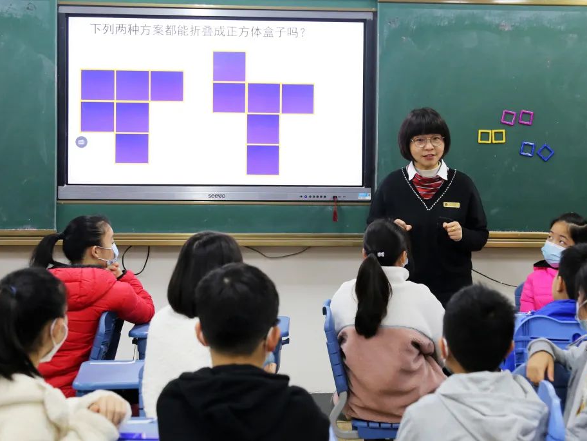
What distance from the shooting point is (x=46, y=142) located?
3.45 meters

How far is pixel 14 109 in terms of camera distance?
345 centimetres

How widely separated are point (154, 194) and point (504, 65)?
1.98 metres

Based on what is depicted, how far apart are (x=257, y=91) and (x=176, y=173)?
23.9 inches

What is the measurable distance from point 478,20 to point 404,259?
5.91 feet

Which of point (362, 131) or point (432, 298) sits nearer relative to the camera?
point (432, 298)

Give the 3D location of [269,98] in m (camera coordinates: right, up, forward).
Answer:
(-0.13, 0.64, 3.48)

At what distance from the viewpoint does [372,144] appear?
350cm

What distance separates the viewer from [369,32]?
11.4 feet

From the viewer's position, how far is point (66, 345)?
2.33 metres

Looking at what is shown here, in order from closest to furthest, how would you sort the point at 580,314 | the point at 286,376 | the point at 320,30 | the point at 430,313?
the point at 286,376 → the point at 580,314 → the point at 430,313 → the point at 320,30

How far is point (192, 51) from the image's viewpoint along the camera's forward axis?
3.46 m

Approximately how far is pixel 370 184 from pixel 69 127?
1.60m

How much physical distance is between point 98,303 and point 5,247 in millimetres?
1439

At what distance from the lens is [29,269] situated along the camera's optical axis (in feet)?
4.99

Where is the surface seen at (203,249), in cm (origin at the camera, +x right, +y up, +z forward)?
(-26, -8, 192)

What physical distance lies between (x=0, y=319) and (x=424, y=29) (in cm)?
276

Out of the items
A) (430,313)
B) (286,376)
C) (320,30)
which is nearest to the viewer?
(286,376)

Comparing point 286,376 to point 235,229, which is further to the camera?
point 235,229

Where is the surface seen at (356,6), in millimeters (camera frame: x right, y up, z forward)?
(332, 1127, 3468)

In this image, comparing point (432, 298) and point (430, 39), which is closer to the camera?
point (432, 298)

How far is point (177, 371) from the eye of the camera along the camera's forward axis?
175 centimetres

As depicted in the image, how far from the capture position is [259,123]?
3.49 metres
